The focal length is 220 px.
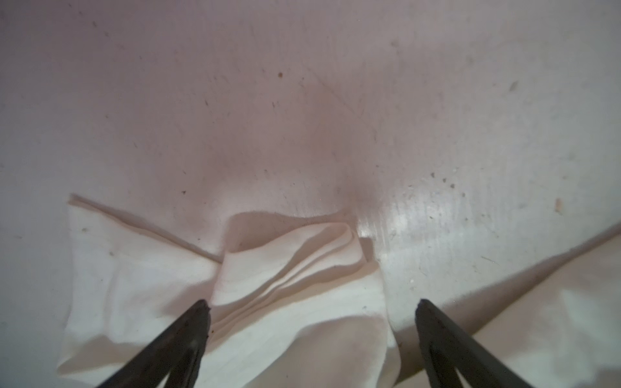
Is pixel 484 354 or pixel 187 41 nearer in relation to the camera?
pixel 484 354

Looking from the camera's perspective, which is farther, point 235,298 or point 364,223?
point 235,298

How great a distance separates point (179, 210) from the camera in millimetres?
113

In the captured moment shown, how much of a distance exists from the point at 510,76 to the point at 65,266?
0.244m

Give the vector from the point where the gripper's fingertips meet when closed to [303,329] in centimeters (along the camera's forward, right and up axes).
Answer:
(3.9, -0.4, -2.8)

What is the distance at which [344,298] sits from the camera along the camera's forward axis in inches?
4.95

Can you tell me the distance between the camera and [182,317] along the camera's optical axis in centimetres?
8.0

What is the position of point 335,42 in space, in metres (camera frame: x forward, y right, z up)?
(0.085, 0.009, 0.054)

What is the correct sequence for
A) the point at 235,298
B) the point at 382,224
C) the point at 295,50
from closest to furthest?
the point at 295,50, the point at 382,224, the point at 235,298

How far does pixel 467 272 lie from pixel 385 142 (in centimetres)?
8.5

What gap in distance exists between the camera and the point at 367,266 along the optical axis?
12.0cm

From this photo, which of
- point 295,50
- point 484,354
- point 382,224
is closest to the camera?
point 484,354

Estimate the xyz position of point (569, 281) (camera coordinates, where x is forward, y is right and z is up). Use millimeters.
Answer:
(116, 138, -45)

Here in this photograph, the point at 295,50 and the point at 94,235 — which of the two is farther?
the point at 94,235

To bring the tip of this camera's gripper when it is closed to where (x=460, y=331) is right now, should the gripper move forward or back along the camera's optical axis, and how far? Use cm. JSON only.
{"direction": "back", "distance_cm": 1.9}

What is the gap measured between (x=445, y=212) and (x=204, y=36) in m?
0.130

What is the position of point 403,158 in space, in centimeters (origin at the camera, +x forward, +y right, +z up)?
(10.0, 4.2, 1.4)

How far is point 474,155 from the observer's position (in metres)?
0.098

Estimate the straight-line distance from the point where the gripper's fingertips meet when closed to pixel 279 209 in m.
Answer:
0.048

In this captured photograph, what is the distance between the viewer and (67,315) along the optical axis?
14.3 cm

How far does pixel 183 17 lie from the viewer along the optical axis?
8.4 cm

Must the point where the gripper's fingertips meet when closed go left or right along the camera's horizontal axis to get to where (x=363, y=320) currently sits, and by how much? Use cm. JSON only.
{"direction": "right", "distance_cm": 3.2}

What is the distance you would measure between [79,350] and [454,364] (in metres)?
0.232

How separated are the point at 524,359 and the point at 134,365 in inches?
7.15

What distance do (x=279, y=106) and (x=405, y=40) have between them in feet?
0.179

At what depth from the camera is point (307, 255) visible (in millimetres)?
119

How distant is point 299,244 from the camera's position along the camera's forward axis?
0.383ft
